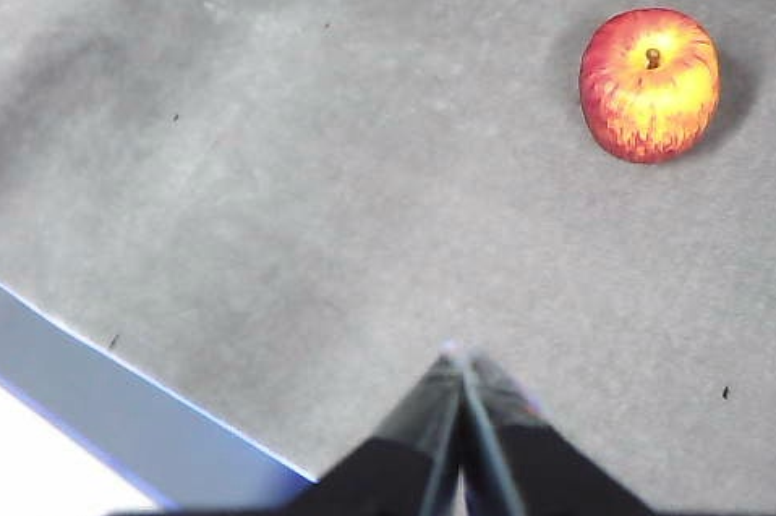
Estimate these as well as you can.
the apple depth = 13.9 inches
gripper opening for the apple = 2.6 inches
